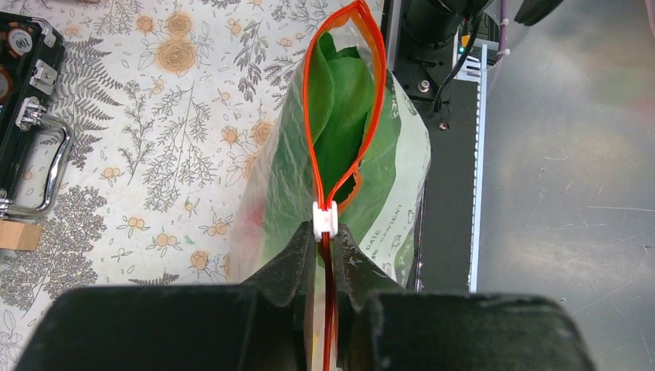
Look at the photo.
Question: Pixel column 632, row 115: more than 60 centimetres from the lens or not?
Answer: no

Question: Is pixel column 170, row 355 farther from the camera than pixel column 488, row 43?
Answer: no

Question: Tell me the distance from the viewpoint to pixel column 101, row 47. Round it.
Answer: approx. 38 centimetres

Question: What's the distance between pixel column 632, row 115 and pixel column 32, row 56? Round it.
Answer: approx. 70 centimetres

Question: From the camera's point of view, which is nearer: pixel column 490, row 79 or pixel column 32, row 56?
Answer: pixel column 32, row 56

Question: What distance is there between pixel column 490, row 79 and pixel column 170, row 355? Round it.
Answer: approx. 47 centimetres

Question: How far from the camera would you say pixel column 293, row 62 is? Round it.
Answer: approx. 40 centimetres

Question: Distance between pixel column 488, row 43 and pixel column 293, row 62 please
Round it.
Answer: approx. 25 centimetres

